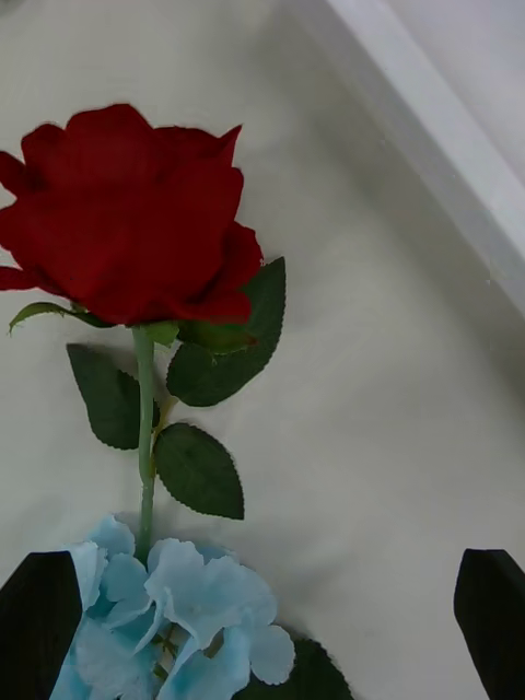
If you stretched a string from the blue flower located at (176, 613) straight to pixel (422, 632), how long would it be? 135 millimetres
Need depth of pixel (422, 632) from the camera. 224 millimetres
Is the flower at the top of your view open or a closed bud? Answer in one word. Open
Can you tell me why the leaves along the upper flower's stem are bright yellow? Those leaves aren't bright yellow; they're dark green.
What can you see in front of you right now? I see a red rose with a green stem and leaves and a light blue flower cluster below it, lying on a pale surface between my dark gripper fingers and a white raised edge.
